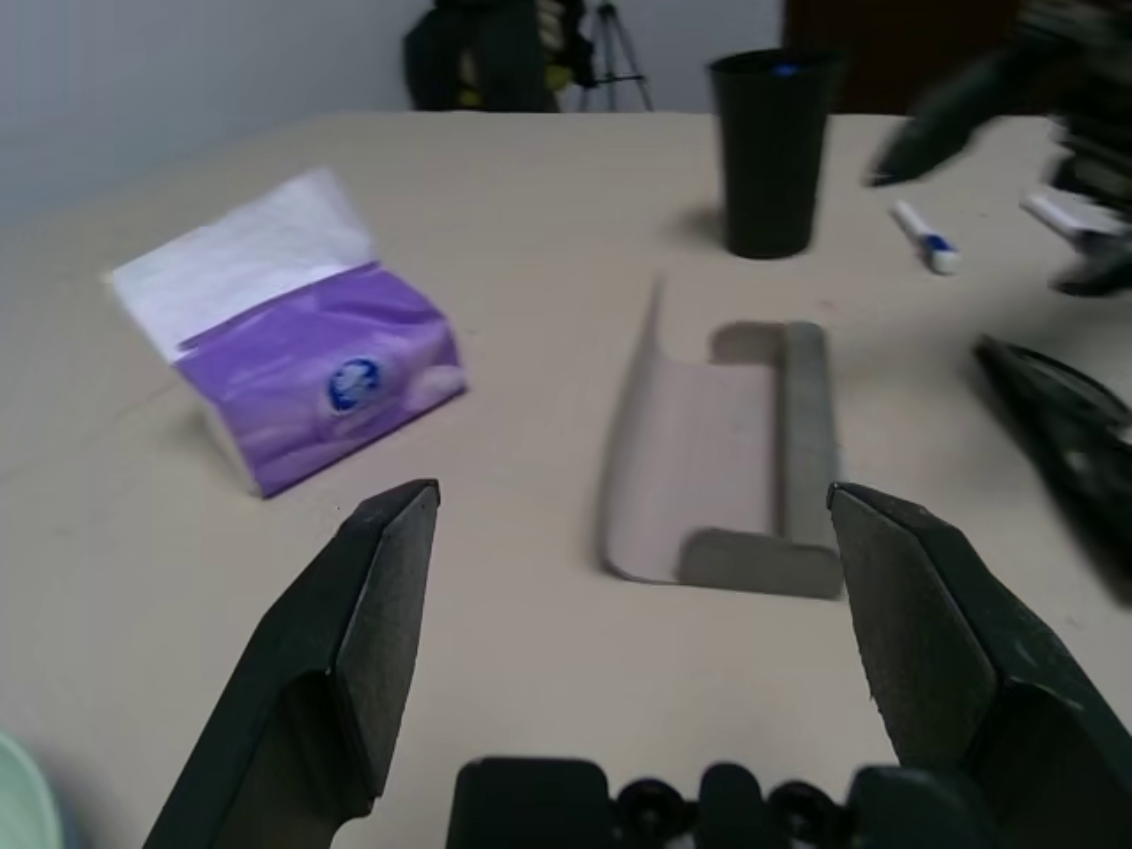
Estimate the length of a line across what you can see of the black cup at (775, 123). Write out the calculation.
Physical size ≈ 13.2 cm
Edges: (775, 50), (775, 257)
Apparent size = 257 − 50 = 207 px
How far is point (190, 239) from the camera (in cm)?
31.9
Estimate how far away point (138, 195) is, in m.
0.858
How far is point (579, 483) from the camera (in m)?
0.303
